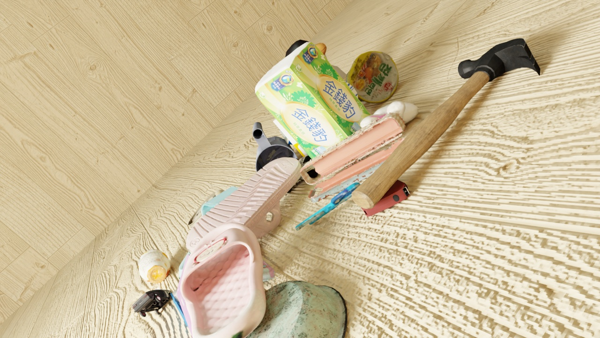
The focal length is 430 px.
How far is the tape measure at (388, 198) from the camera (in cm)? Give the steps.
Edges: (366, 216), (405, 184)
True size across the line of sight ~ 6.1 cm
Size in the image = sqrt((405 - 366)**2 + (216 - 184)**2) = 50 px
Depth = focal length * true size / size in the image = 430 * 6.1 / 50 = 52.5 cm
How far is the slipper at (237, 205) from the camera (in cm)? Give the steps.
Edges: (189, 250), (299, 161)
True size across the line of sight ~ 23.1 cm
Size in the image = sqrt((299 - 189)**2 + (250 - 161)**2) = 141 px
Depth = focal length * true size / size in the image = 430 * 23.1 / 141 = 70.4 cm
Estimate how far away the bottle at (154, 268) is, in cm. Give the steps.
Edges: (153, 249), (153, 283)
True size across the line of sight ~ 7.1 cm
Size in the image = 283 - 249 = 34 px
Depth = focal length * true size / size in the image = 430 * 7.1 / 34 = 89.8 cm
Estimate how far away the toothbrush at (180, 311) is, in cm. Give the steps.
Edges: (171, 292), (187, 325)
True size across the line of sight ~ 5.8 cm
Size in the image = sqrt((187 - 171)**2 + (325 - 292)**2) = 37 px
Depth = focal length * true size / size in the image = 430 * 5.8 / 37 = 67.4 cm
